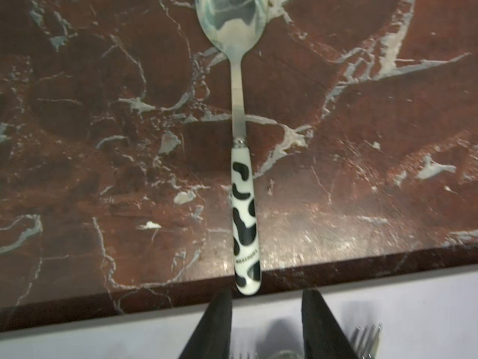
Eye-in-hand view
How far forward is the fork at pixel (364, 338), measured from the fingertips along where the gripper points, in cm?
4
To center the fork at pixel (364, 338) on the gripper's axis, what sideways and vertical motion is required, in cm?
7 right / 10 down
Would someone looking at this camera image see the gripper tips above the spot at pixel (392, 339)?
yes
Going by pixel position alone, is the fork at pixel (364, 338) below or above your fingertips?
below
